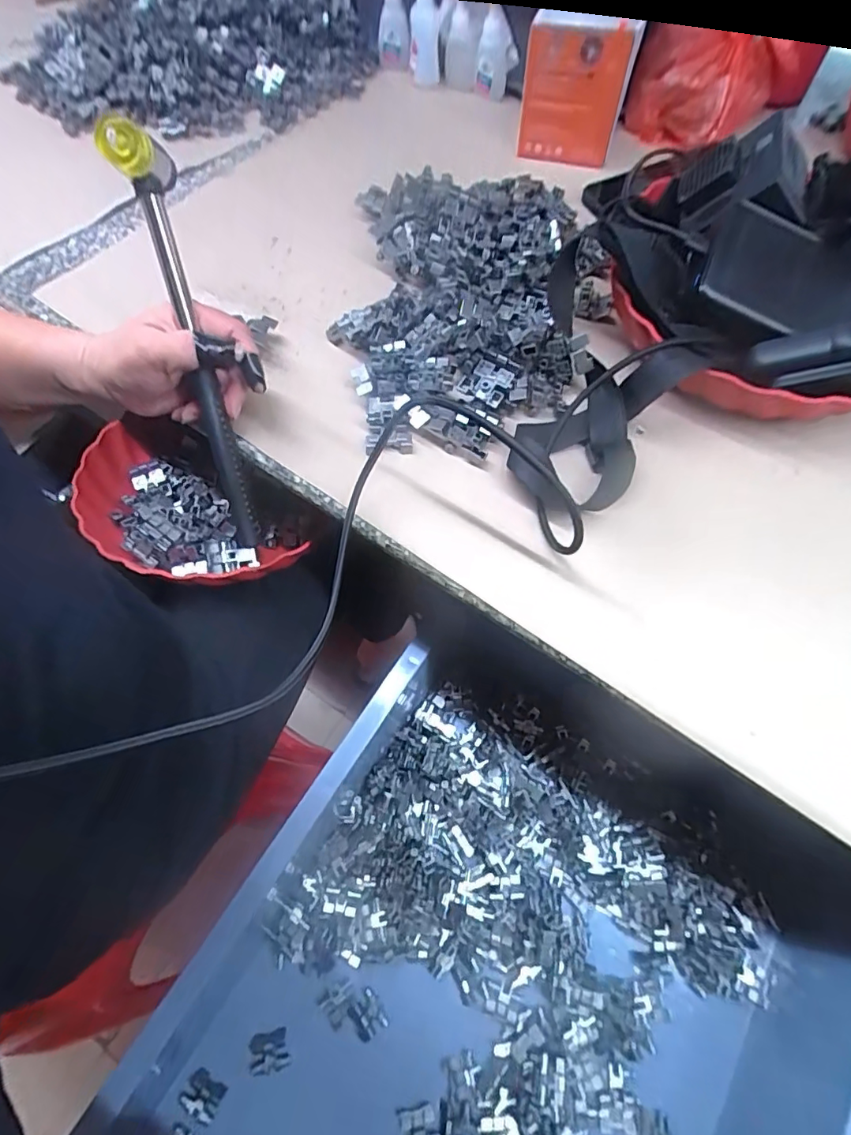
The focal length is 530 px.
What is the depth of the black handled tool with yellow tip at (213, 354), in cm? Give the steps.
Endpoints: (104, 114), (257, 543)
Actual size ≈ 30.0 cm
Apparent size = sqrt((257 - 104)^2 + (543 - 114)^2) = 455 px
Depth = focal length * actual size / apparent size = 530 * 30.0 / 455 = 34.9 cm
